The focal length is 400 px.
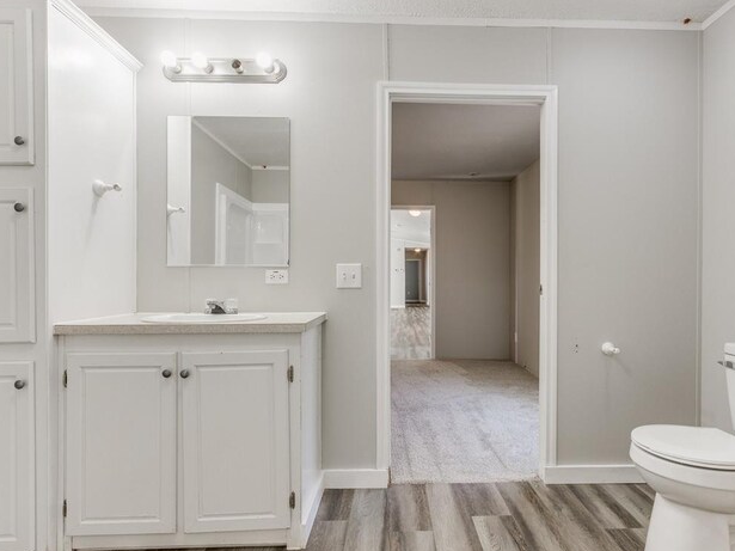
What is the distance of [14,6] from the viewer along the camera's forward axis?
58.2 inches

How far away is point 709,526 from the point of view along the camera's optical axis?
1411 millimetres

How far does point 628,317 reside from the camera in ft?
6.96

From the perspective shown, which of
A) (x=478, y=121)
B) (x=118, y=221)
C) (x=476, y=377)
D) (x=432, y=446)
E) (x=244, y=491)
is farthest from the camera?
(x=476, y=377)

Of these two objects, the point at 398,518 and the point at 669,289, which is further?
the point at 669,289

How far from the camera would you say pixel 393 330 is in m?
8.07

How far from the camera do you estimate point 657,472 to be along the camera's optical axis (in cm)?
143

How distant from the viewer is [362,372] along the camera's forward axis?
81.4 inches

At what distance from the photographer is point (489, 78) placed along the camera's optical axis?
2.09 m

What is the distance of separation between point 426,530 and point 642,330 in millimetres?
1500

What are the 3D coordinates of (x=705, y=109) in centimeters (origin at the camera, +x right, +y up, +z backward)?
(177, 87, -210)

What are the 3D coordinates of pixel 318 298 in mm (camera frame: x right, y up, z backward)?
(-252, -117, -2068)

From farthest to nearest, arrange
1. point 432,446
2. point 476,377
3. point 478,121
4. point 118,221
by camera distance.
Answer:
point 476,377 → point 478,121 → point 432,446 → point 118,221

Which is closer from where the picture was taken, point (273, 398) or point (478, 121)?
point (273, 398)

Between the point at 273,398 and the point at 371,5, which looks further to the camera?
the point at 371,5

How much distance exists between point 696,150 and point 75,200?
2981 millimetres

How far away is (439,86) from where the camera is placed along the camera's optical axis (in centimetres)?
208

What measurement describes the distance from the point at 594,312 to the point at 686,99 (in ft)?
4.01

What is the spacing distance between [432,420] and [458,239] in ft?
9.28

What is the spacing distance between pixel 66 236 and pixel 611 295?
2543 millimetres

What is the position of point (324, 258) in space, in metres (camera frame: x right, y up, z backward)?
(-0.22, 0.09, -2.07)

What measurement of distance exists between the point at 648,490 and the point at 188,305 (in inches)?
98.8

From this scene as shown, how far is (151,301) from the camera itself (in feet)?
6.69
